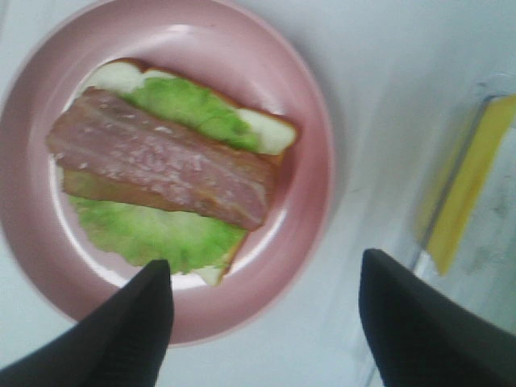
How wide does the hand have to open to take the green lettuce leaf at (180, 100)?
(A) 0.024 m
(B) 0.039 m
A

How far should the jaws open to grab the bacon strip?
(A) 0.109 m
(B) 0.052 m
B

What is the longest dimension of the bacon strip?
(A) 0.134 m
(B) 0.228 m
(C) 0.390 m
A

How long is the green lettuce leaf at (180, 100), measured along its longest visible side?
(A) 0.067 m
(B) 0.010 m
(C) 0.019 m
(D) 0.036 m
A

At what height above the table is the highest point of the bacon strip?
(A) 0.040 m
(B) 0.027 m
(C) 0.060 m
A

